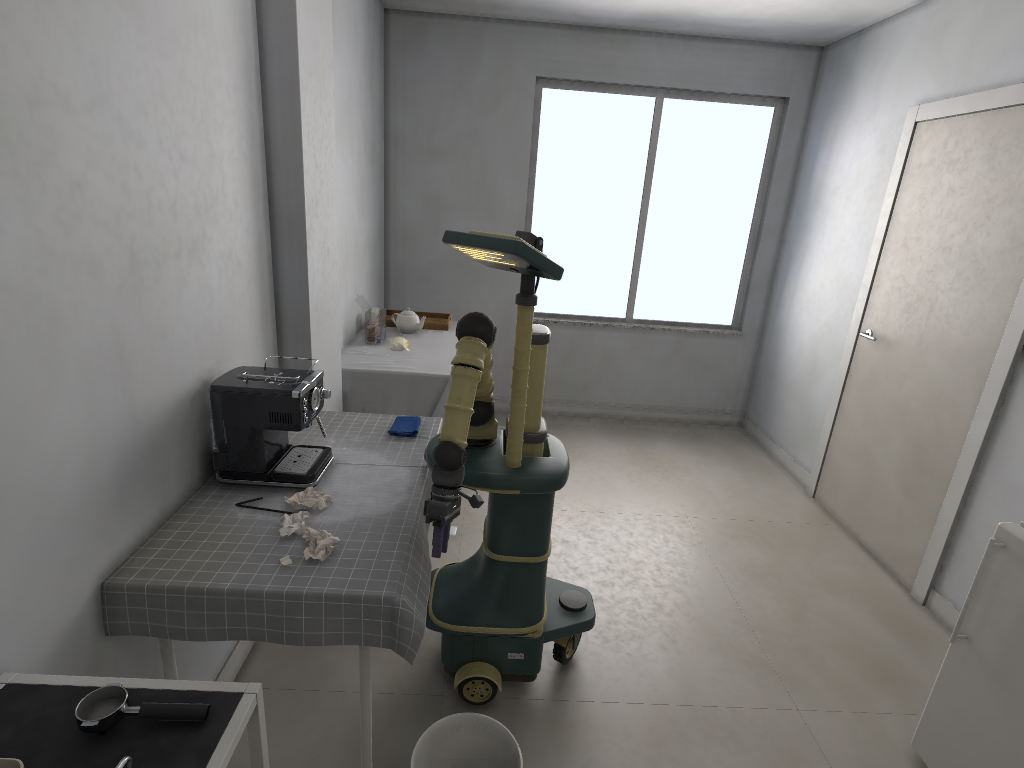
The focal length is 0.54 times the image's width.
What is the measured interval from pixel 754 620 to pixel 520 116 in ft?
10.378

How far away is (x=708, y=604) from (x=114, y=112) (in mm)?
2531

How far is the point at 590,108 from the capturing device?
372.8 cm

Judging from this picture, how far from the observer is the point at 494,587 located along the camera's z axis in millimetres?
1784

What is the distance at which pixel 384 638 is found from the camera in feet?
4.007

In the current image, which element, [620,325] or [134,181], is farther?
[620,325]

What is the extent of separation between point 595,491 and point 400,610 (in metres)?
2.165

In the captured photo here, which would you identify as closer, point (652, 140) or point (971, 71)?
point (971, 71)

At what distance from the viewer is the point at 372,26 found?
10.508ft

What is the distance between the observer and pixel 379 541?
1388 millimetres

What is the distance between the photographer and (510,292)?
402.4cm

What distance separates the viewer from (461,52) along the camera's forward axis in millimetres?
3536

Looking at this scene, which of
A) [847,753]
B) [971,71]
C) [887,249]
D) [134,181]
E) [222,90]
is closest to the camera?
[134,181]

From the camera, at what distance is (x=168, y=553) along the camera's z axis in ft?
4.226

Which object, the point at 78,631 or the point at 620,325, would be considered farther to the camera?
the point at 620,325

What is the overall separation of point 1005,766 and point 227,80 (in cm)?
276.9

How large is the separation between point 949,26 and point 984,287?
126.2 cm

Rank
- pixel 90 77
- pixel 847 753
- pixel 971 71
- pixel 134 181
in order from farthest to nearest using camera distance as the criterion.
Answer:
pixel 971 71, pixel 847 753, pixel 134 181, pixel 90 77

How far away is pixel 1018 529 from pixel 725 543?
4.726 ft

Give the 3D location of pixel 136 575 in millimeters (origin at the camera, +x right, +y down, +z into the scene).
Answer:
(-806, 411, 1211)

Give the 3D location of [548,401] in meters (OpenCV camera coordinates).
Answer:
(0.278, 0.133, 4.295)

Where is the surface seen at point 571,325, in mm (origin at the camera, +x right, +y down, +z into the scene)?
(433, -426, 4108)

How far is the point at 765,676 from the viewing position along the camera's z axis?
6.679 feet
